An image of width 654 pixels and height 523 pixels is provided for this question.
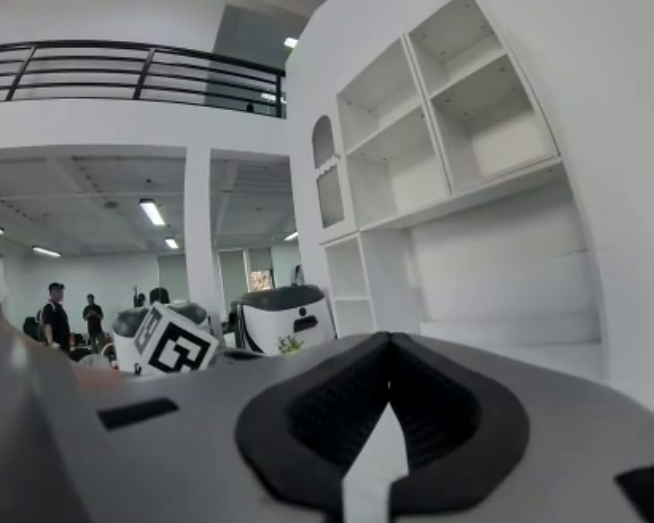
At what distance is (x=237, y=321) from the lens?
1.639m

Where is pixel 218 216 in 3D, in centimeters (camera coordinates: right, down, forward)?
(-198.1, -74.8, 434.4)

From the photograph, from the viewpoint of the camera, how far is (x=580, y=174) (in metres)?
0.404

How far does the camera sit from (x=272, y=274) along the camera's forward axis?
7.196 meters

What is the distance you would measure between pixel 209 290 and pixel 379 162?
1661 millimetres

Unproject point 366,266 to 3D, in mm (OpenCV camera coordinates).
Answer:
(145, 19, 888)

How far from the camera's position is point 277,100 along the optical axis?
2.479m

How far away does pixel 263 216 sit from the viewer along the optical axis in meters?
4.783

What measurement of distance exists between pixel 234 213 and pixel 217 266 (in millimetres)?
2785

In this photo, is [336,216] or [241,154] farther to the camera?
[241,154]

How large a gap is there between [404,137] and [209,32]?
11.489 ft

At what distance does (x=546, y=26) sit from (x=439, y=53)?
1.364ft

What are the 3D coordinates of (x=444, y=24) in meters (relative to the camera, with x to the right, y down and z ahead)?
(0.348, -0.797, 0.500)

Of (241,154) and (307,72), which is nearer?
(307,72)

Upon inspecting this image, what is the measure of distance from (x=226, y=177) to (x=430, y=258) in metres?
2.656

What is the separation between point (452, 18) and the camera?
1.532 feet

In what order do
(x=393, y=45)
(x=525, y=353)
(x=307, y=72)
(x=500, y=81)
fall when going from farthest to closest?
1. (x=307, y=72)
2. (x=393, y=45)
3. (x=525, y=353)
4. (x=500, y=81)

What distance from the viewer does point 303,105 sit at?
1956 mm

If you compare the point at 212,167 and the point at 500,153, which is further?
the point at 212,167

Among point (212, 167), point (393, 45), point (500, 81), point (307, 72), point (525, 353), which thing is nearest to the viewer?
point (500, 81)

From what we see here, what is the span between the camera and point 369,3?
3.393ft

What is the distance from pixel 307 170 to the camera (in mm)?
1925

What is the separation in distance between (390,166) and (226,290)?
648.2 cm
